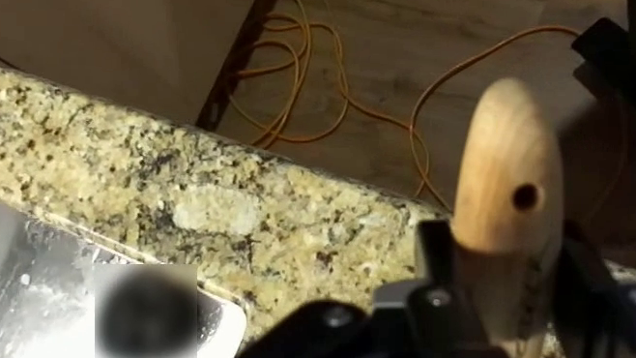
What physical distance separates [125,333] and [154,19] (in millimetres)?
821

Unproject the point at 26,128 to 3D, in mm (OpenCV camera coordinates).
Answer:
(-212, -37, 540)

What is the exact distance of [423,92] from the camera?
1.382 m

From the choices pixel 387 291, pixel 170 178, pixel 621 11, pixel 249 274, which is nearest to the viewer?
pixel 387 291

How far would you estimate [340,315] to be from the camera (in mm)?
123

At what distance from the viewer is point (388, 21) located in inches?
57.94

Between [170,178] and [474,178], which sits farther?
[170,178]

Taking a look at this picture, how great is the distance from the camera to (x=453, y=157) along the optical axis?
130.9 centimetres

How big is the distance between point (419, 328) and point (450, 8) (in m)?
1.380

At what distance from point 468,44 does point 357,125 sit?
268 millimetres

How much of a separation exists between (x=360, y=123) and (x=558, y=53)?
15.78 inches

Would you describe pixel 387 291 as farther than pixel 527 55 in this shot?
No

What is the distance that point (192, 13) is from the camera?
1.387 m

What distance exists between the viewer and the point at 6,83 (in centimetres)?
56.4

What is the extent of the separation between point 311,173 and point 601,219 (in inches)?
34.52

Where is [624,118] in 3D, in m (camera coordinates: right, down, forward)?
(0.535, -0.106, 1.202)

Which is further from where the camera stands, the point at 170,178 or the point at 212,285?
the point at 170,178

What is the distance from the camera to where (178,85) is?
1.404 meters

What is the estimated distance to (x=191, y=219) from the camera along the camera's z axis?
45.3 centimetres

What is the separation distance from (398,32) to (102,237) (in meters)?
1.078

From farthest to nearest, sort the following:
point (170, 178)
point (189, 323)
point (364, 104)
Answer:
point (364, 104)
point (189, 323)
point (170, 178)

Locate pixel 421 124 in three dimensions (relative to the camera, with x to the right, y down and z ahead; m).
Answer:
(0.201, -0.105, 1.360)

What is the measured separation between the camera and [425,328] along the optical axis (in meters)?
0.118
